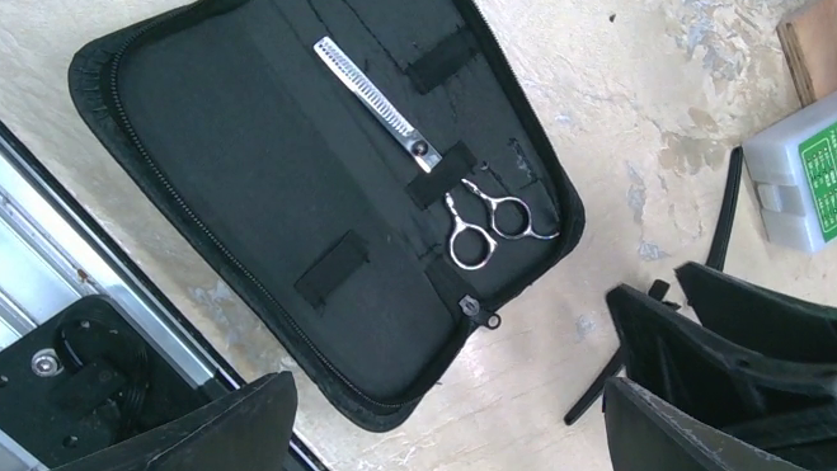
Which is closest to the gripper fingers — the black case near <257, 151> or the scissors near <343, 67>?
It's the black case that's closer.

